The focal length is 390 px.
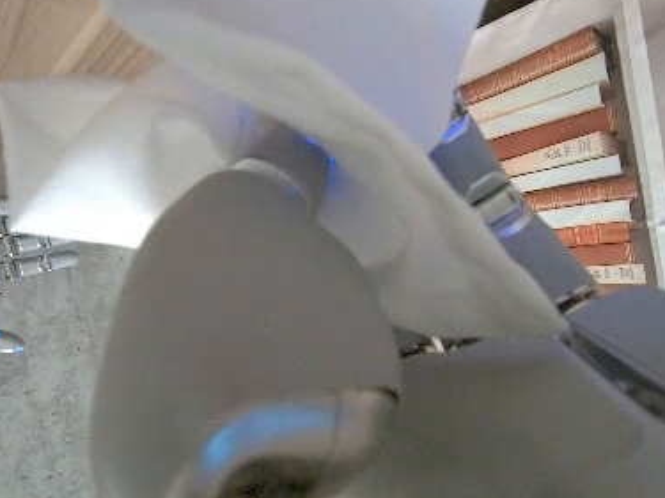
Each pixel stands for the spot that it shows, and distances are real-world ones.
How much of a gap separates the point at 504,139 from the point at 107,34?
1.158 feet

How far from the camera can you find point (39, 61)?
0.976 feet

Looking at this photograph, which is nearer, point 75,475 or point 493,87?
point 493,87

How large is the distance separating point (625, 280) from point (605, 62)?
6.55 inches

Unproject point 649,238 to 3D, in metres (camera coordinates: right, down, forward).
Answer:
(0.256, -0.008, 0.336)

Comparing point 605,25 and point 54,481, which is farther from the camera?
point 54,481

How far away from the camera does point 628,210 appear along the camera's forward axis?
0.341 metres

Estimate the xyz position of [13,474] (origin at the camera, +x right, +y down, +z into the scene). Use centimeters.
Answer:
(-58.4, 37.8, 67.6)

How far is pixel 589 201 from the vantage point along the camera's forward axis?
0.358m

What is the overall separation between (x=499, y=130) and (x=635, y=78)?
104mm

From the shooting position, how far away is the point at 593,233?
0.360m

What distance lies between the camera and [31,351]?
72.1cm

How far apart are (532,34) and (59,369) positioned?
3.004 feet

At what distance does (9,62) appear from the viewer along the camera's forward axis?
0.950ft

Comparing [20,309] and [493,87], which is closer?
[493,87]

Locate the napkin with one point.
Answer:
(325, 112)

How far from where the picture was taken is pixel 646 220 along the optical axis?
0.335m

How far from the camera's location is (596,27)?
329mm
